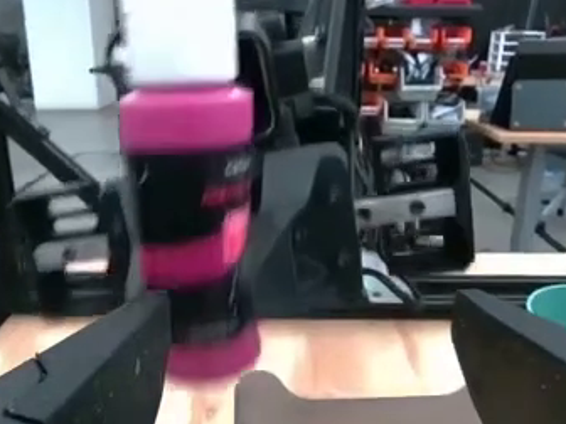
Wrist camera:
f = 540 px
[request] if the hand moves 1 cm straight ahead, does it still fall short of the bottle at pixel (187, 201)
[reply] yes
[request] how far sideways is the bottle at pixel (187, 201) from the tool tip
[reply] left: 0.028 m
